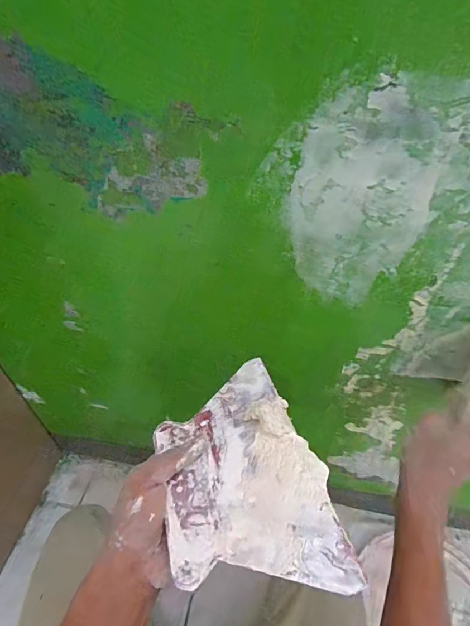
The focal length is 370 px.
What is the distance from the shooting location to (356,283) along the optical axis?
417 millimetres

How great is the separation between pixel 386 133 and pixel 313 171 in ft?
0.216

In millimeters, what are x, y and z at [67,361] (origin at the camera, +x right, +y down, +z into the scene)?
(-381, 110, 851)

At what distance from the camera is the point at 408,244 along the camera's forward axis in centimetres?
37.4

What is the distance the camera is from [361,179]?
13.38 inches

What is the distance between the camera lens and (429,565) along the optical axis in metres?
0.334

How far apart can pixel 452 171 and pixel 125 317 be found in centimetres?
80.6

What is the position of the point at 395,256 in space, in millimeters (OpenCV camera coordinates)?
(166, -59, 386)

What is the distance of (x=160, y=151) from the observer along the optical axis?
355mm

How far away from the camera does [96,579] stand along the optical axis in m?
0.286

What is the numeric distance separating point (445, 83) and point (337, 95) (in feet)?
0.254

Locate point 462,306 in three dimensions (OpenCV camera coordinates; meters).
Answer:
(0.252, -0.007, 0.414)

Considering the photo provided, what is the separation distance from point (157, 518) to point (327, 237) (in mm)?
305

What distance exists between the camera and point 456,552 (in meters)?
0.759

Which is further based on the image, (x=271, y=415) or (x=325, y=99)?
(x=271, y=415)

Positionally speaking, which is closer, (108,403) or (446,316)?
(446,316)

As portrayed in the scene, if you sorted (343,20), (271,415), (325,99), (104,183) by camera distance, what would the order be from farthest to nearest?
(104,183) → (271,415) → (325,99) → (343,20)

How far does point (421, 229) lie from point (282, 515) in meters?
0.287

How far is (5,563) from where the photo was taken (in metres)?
0.778

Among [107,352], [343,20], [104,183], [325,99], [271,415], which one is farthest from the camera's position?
[107,352]

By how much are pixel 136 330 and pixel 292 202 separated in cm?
70.9

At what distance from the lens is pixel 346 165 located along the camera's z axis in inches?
13.13

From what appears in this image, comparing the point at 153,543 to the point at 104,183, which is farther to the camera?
the point at 104,183
